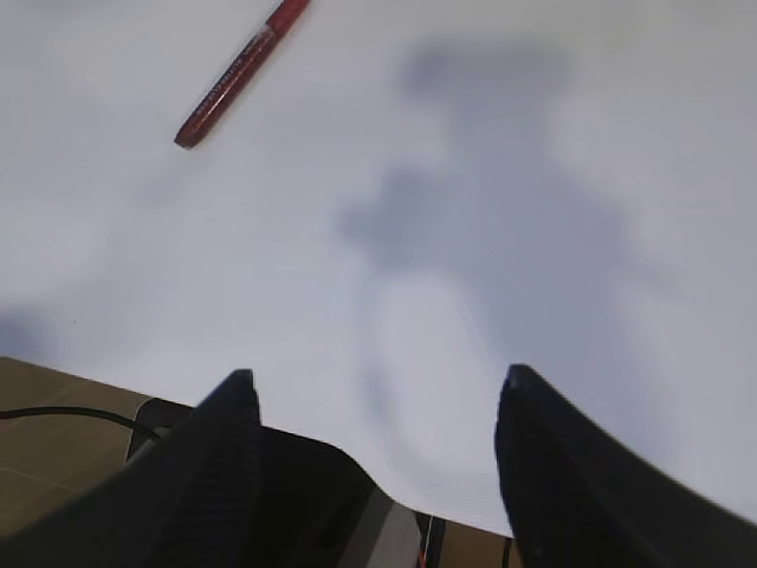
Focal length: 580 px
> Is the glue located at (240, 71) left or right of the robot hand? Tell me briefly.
Confirmed: left.
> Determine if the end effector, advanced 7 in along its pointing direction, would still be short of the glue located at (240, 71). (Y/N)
Y.
